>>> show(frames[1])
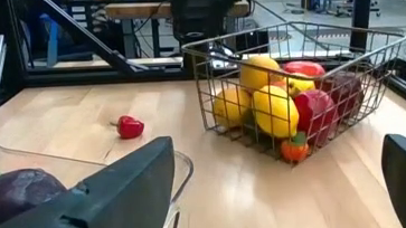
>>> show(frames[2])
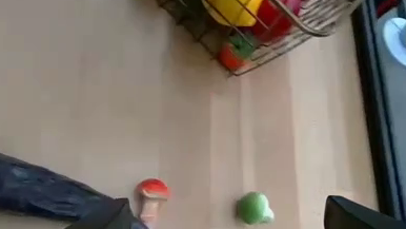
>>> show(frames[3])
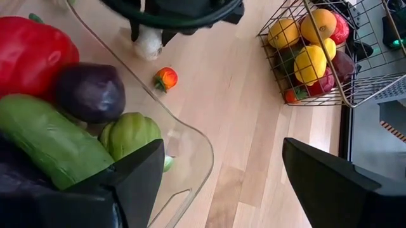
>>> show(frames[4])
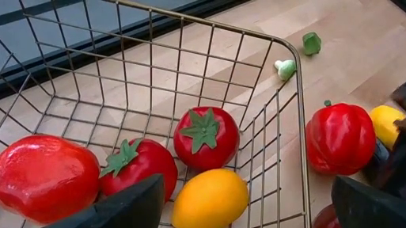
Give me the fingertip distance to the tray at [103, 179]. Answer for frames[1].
5.1 centimetres
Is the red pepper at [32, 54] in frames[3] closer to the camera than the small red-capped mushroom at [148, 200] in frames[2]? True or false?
True
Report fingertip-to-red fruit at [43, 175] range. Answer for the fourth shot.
18.4 centimetres
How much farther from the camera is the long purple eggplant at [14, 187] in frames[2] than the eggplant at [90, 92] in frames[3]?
4.0 centimetres
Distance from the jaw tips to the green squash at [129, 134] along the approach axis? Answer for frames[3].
10.5 centimetres
